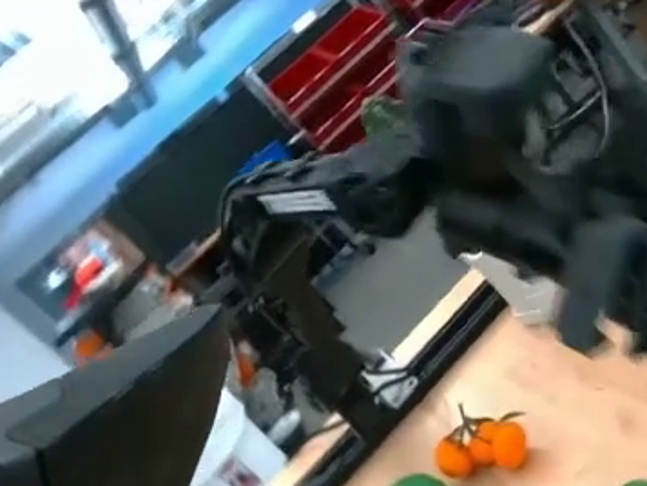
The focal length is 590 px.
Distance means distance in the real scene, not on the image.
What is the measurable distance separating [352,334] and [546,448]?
3.06 m

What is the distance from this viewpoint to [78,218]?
4709mm

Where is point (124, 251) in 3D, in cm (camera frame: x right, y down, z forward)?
(-113.9, 4.4, 351.7)

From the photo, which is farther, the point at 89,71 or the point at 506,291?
the point at 89,71

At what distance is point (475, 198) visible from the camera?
323 millimetres

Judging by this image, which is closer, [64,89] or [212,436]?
[212,436]

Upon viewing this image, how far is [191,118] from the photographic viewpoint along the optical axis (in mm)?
4672

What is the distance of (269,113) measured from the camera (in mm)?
4642

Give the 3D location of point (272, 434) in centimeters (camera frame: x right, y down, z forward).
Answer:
(-23.3, 90.8, 285.1)

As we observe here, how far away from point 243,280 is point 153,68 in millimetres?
4518

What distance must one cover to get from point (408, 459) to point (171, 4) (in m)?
4.50

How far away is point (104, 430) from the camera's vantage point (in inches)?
2.83

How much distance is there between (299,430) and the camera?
9.356 ft

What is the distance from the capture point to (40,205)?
15.317 ft

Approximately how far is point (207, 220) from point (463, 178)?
4.40 metres

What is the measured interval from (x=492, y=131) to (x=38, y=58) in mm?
4324

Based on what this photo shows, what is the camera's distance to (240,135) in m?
4.62

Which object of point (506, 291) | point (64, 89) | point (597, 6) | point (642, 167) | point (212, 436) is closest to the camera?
point (642, 167)

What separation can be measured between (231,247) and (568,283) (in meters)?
0.37

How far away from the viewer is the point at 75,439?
0.07 meters

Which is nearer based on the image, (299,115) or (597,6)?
(597,6)

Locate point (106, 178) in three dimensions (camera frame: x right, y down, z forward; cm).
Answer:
(-166.8, -50.2, 470.9)

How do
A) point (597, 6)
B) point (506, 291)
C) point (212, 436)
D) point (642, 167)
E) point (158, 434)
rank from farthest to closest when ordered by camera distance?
point (597, 6) > point (212, 436) > point (506, 291) > point (642, 167) > point (158, 434)
